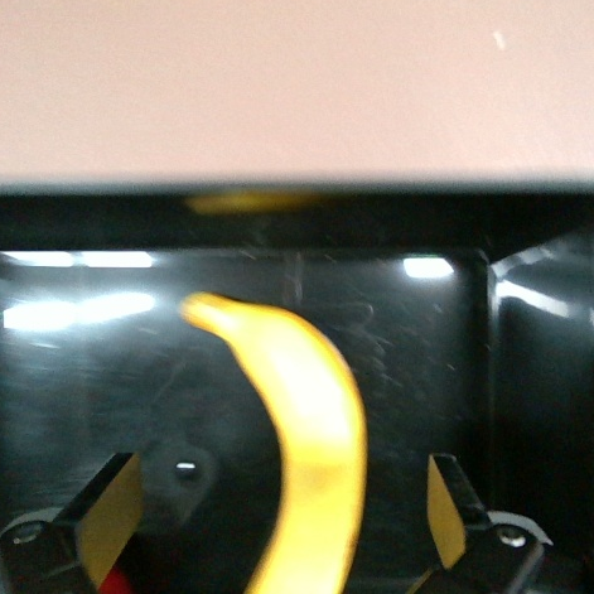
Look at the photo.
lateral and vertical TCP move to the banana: right by 0.6 centimeters; up by 2.4 centimeters
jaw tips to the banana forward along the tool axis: 3.9 centimeters
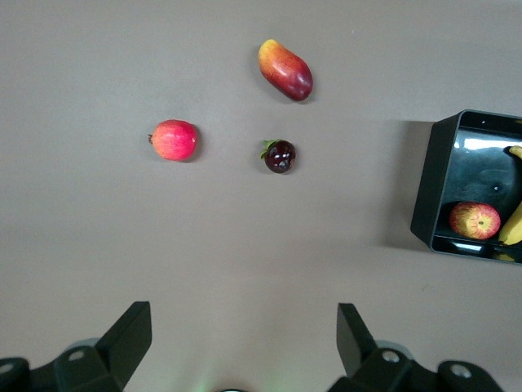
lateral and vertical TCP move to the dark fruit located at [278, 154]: right by 3.6 centimeters; up by 10.6 centimeters
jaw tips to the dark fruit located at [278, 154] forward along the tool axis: 41.4 centimeters
